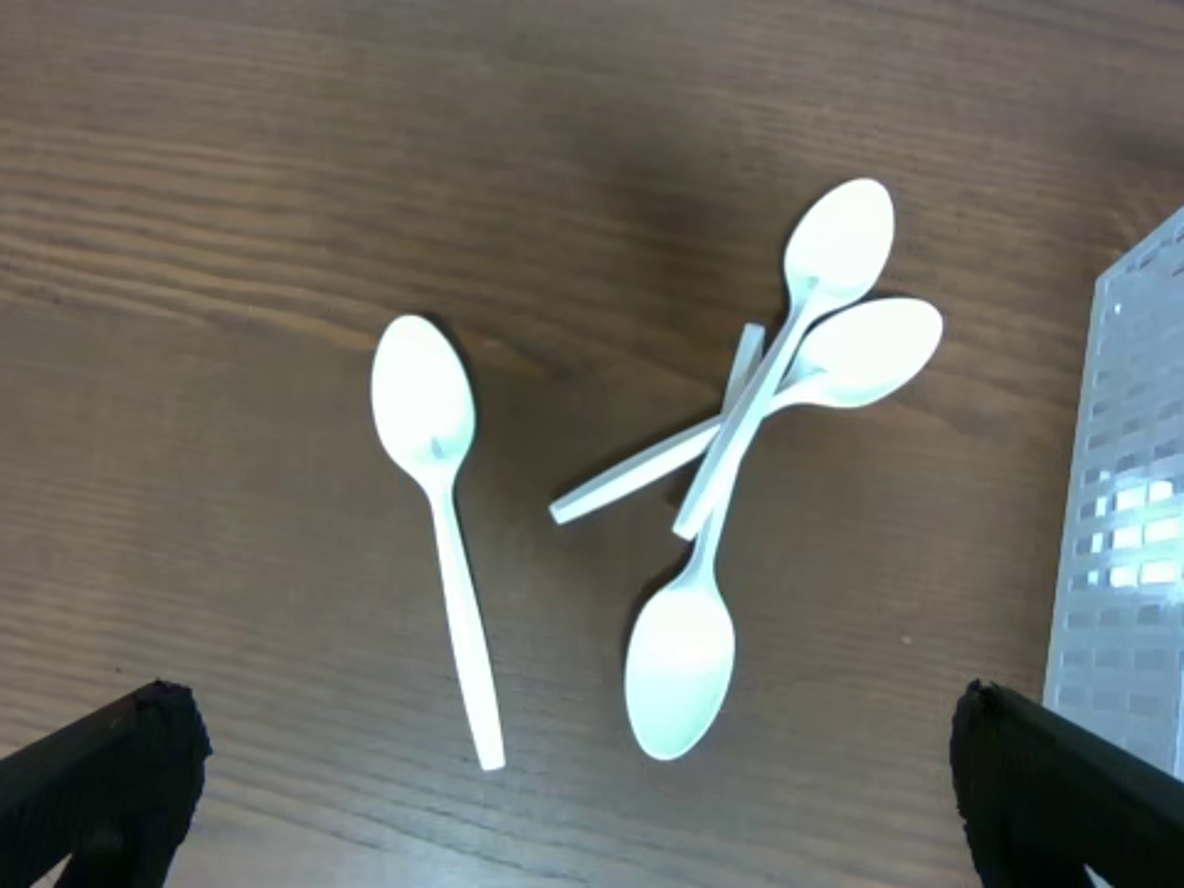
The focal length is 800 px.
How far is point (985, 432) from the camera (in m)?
0.312
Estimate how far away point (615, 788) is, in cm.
28.2
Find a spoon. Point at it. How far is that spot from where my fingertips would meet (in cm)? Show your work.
Where the fingertips would meet: at (558, 729), depth ~ 9.5 cm
Spoon: at (423, 403), depth ~ 30.3 cm
Forward = object depth - fingertip depth = 30.3 - 9.5 = 20.8 cm
Right of the fingertips ~ -5.3 cm
Down from the fingertips ~ -5.0 cm
Total distance = sqrt(forward**2 + right**2 + down**2) = sqrt(20.8**2 + (-5.3)**2 + (-5.0)**2) = 22.0 cm
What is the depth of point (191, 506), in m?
0.304
